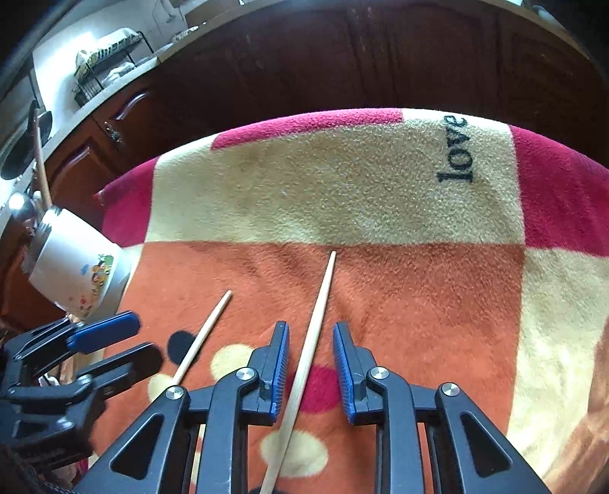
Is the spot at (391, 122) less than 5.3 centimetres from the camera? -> No.
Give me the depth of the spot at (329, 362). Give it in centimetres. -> 12.1 centimetres.
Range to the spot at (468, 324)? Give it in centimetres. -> 10.6 centimetres.
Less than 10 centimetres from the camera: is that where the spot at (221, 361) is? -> No.
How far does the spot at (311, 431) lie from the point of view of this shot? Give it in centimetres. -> 10.4 centimetres.
